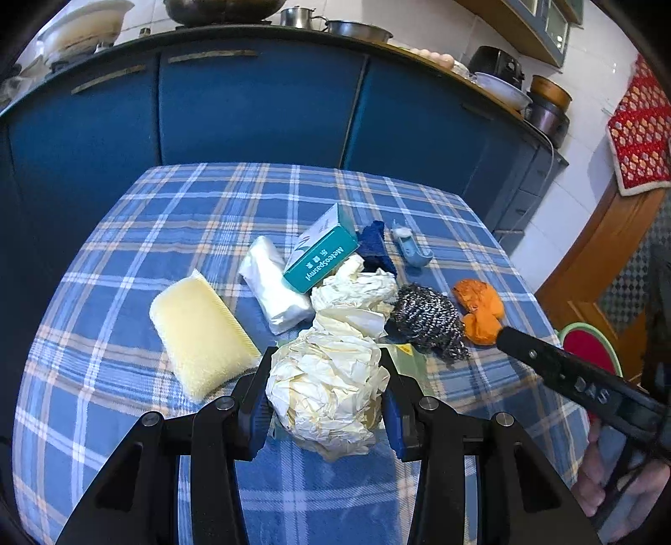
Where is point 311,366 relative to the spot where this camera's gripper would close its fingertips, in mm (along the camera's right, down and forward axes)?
(-6, -7, -43)

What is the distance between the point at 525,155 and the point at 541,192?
16.03 inches

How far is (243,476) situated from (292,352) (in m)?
0.090

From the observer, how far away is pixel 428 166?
2.025 feet

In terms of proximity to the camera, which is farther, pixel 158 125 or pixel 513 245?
pixel 513 245

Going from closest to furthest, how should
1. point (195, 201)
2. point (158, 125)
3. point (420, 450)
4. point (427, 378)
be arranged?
1. point (420, 450)
2. point (427, 378)
3. point (195, 201)
4. point (158, 125)

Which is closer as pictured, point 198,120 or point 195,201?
point 195,201

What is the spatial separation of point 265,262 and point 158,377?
11.2 cm

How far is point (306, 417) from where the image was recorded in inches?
3.10

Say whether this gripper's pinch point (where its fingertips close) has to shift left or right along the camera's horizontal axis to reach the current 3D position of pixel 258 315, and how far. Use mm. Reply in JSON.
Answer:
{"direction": "left", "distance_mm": 53}

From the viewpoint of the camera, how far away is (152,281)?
18.8 cm

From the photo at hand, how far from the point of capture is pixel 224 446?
2.23 inches

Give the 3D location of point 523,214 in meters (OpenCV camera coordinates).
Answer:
(0.995, -0.369, 1.021)

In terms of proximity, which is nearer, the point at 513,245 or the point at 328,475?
the point at 328,475

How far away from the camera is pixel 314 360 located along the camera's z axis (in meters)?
0.089

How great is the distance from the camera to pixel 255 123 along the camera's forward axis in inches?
15.53

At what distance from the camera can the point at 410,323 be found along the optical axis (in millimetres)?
175

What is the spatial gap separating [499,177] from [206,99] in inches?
37.07

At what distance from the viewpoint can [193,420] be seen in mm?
64

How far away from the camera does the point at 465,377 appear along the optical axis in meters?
0.178

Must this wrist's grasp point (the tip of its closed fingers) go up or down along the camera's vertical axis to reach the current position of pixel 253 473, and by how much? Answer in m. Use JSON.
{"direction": "down", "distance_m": 0.071}

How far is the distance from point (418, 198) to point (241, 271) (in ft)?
1.000

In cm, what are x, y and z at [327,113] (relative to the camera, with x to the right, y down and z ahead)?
(-0.4, -34.0, 42.9)

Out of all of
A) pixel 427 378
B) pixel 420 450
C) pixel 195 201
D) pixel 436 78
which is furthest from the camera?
pixel 436 78

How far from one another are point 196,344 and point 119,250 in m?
0.171

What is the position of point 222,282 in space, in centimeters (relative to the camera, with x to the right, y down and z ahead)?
(-8.9, -0.4, 20.3)

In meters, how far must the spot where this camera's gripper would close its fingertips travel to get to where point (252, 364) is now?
0.055
